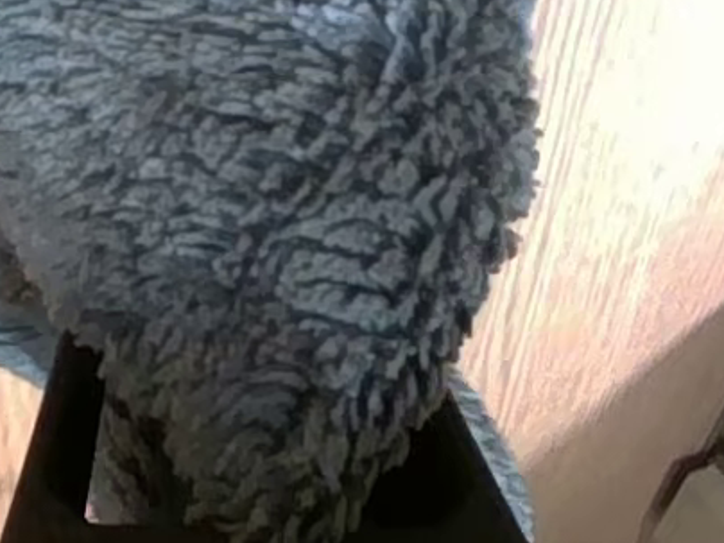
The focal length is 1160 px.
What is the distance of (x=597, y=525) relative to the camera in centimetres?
59.9

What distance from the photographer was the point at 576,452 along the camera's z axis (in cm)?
52.5

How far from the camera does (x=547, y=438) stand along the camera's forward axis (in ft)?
1.644

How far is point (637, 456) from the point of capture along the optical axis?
21.81 inches

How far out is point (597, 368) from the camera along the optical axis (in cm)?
47.5
